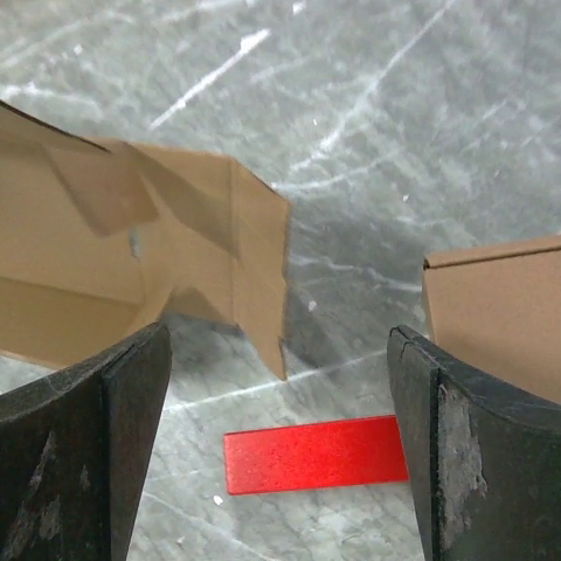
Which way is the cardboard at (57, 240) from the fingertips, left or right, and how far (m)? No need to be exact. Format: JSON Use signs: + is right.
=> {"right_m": -0.12}
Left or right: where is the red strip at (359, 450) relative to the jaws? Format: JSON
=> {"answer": "right"}
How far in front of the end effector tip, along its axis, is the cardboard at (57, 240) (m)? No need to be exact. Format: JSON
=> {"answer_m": 0.08}
